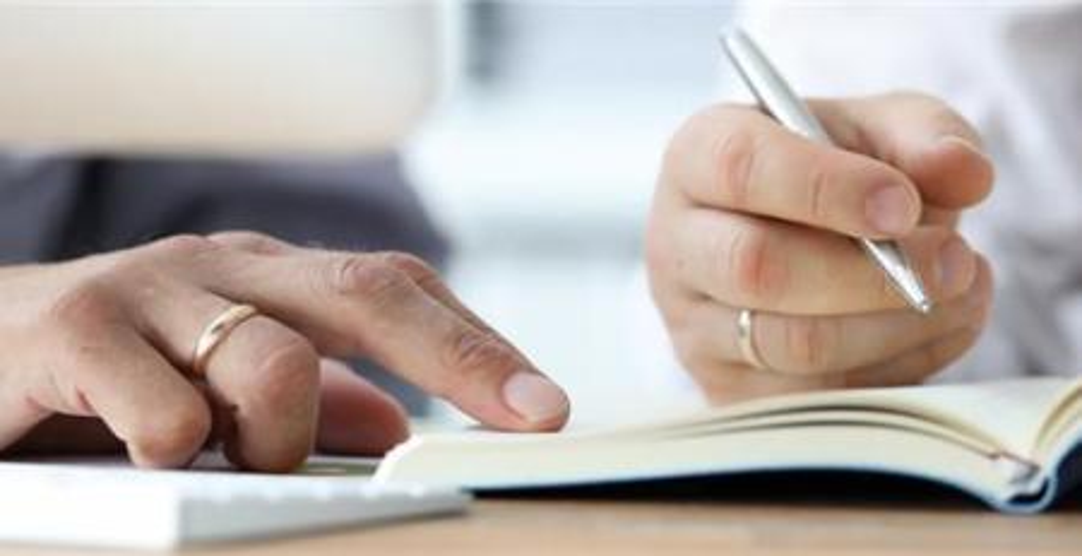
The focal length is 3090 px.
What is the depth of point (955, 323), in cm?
97.1
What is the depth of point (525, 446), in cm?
73.1
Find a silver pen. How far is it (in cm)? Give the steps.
Position in the image: (816, 133)
Endpoints: (732, 32), (926, 311)
Size in the image = sqrt((926 - 732)**2 + (311 - 32)**2) = 340 px
True size ~ 10.0 cm
Distance = focal length * true size / size in the image = 3090 * 10.0 / 340 = 90.9 cm
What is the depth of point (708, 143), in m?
0.909
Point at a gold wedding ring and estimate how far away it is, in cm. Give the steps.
Position in the image: (220, 335)
Endpoints: (193, 371), (244, 306)
Size in the image = sqrt((244 - 193)**2 + (371 - 306)**2) = 83 px
True size ~ 2.1 cm
Distance = focal length * true size / size in the image = 3090 * 2.1 / 83 = 78.2 cm
